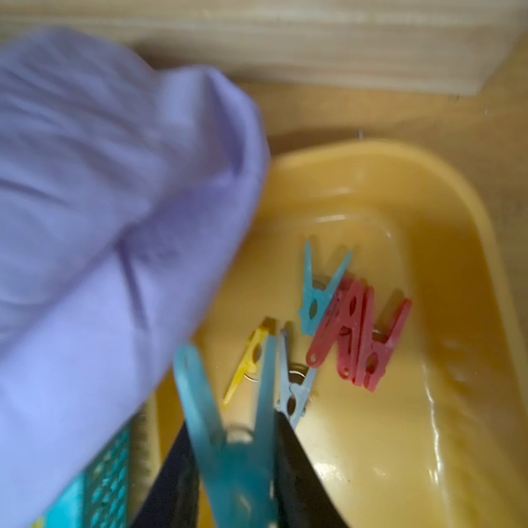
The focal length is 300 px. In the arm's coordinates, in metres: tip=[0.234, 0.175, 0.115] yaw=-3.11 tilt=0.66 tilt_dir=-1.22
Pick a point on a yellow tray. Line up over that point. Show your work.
Yellow tray: pixel (440, 412)
Going straight down, the gripper lands at: (230, 430)
Gap right in the picture ~ 0.098 m
Gap up in the picture ~ -0.014 m, ignoring height (the point only appears above the landing spot because of the viewpoint)
Picture right, in the arm's axes = (cos(yaw), sin(yaw)) = (cos(-3.11), sin(-3.11)) = (-1.000, -0.032)
Picture up, in the arm's axes = (-sin(yaw), cos(yaw)) = (0.032, -1.000)
Move = gap right * picture right + gap up * picture up = 0.098 * (-1.000, -0.032) + (-0.014) * (0.032, -1.000) = (-0.098, 0.011) m
Target = tip + move = (0.234, 0.175) + (-0.098, 0.011) = (0.136, 0.186) m
Length of the move = sqrt((-0.098)**2 + 0.011**2) = 0.099 m
Lined up to begin with (within 0.02 m)? 0.099 >= 0.02, so no
